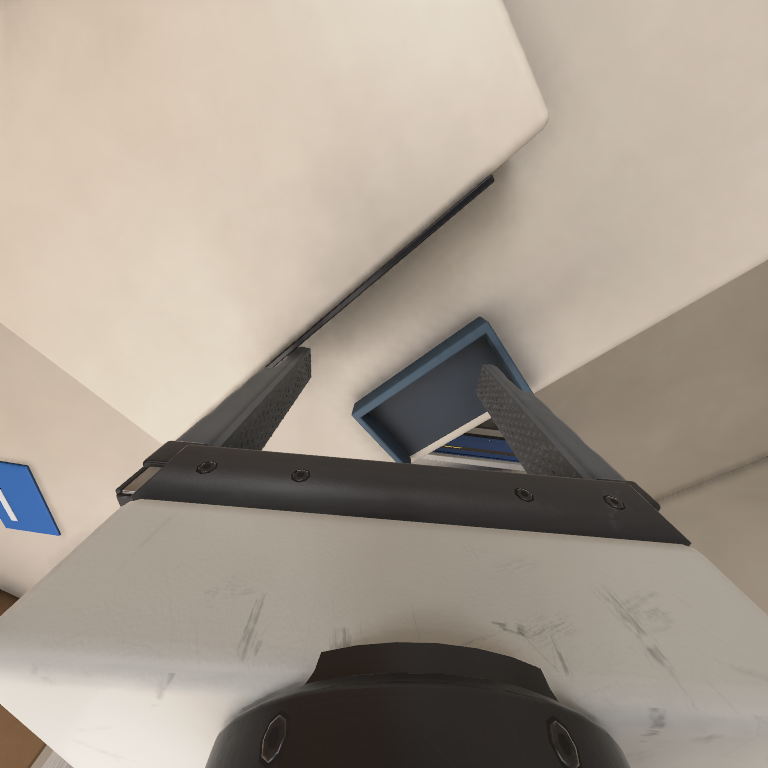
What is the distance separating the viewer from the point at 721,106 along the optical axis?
165 mm

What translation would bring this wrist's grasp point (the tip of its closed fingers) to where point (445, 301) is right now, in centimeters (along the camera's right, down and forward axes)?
(4.1, -5.6, 1.1)

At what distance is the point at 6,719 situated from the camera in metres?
0.369

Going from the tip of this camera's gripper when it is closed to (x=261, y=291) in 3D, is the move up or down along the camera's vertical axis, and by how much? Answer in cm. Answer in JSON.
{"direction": "up", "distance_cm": 4.7}

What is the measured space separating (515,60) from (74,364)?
12.37 inches

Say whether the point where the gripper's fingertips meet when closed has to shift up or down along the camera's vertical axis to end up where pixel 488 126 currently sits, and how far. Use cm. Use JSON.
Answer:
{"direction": "up", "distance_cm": 11.4}

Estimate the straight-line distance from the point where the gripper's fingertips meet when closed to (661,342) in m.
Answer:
1.177

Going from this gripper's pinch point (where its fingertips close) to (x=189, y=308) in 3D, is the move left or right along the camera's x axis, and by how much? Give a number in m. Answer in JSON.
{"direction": "left", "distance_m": 0.132}

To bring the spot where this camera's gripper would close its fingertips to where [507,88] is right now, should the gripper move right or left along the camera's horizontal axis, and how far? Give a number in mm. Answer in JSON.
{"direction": "right", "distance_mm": 48}

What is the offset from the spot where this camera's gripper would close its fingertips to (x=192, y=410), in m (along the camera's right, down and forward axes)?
(-0.153, 0.030, -0.002)

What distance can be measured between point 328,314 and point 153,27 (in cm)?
14.2

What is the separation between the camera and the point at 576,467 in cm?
10.2

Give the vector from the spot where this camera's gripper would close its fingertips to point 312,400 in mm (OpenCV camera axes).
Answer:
(-77, 26, 54)

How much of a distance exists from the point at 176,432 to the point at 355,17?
26.6 cm

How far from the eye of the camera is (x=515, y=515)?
0.065m

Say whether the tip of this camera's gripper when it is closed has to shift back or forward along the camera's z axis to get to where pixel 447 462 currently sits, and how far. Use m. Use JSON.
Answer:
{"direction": "forward", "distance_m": 0.622}

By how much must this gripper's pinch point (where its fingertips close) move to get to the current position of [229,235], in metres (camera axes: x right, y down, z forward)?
(-0.096, -0.074, -0.053)

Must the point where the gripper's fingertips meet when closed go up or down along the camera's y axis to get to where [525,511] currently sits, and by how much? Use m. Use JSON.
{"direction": "down", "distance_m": 0.041}

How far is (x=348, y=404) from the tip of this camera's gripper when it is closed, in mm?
75

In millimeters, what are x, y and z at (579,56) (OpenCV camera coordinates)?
(113, -190, 159)
